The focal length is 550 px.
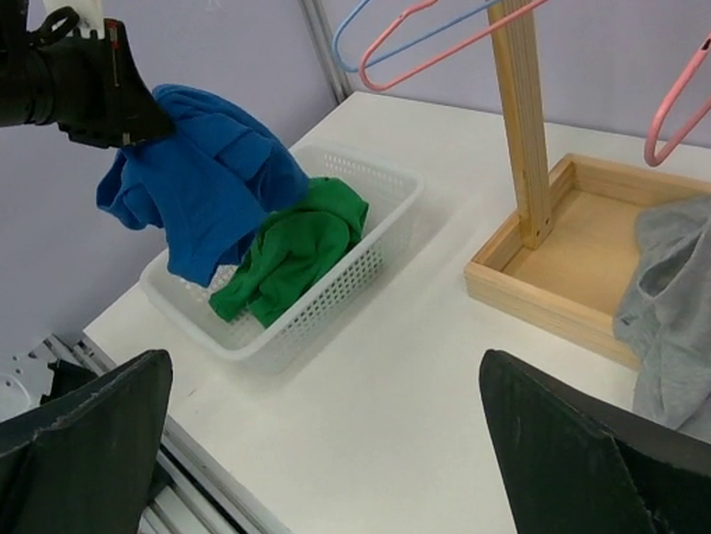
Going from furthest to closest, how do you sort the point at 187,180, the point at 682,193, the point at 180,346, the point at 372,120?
the point at 372,120 > the point at 180,346 > the point at 682,193 > the point at 187,180

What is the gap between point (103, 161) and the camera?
2.786 ft

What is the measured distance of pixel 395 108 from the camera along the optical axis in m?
1.052

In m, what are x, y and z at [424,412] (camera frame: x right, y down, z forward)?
(0.075, 0.158, 0.593)

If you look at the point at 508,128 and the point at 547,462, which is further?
the point at 508,128

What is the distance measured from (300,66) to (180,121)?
0.610 m

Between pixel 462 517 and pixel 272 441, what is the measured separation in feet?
0.753

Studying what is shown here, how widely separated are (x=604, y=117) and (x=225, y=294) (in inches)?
23.92

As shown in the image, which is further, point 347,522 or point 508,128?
point 508,128

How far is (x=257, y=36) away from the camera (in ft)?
3.209

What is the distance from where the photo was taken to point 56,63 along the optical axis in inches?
15.64

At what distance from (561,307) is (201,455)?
443 millimetres

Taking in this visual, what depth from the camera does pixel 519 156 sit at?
0.597m

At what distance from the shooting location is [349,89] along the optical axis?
3.765 feet

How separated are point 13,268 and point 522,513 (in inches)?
34.74

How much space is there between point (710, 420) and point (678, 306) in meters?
0.135

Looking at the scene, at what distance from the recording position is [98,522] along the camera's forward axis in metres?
0.099

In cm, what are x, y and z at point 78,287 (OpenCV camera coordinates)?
(-46.3, 3.5, 88.7)

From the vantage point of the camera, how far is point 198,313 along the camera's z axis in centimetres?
79.0

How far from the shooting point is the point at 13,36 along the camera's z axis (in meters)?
0.354

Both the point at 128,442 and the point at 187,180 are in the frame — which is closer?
the point at 128,442

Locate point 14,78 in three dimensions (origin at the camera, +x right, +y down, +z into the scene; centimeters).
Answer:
(-23.5, -13.0, 36.8)

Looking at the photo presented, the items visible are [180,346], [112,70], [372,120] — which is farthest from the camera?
[372,120]
